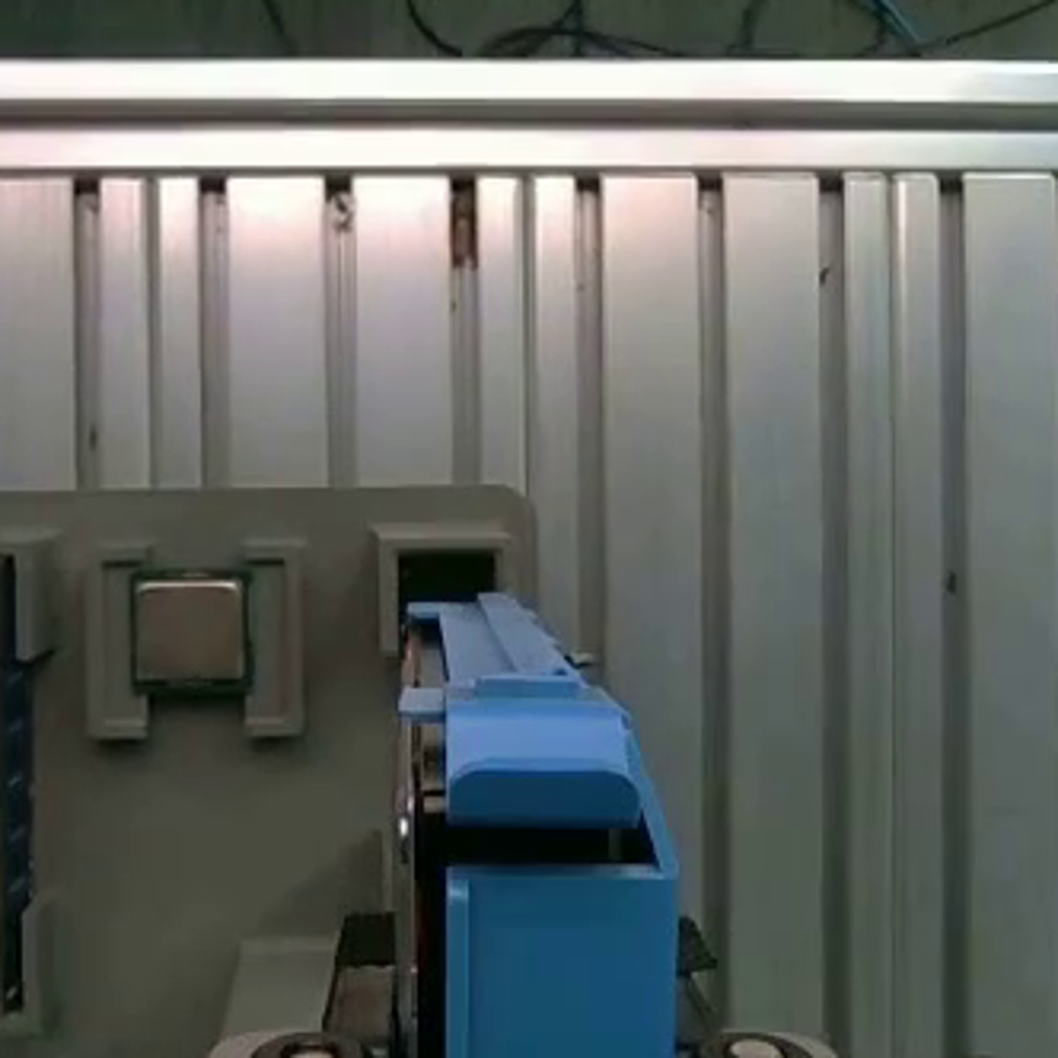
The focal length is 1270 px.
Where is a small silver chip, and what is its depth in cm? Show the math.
Position in the image: (192, 645)
Endpoints: (188, 574), (192, 689)
Apparent size = sqrt((192 - 188)**2 + (689 - 574)**2) = 115 px
True size ~ 3.5 cm
Distance from the camera = focal length * true size / apparent size = 1270 * 3.5 / 115 = 38.7 cm
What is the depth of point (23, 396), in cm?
40.1
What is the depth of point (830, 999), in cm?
41.3
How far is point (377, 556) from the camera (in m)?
0.388
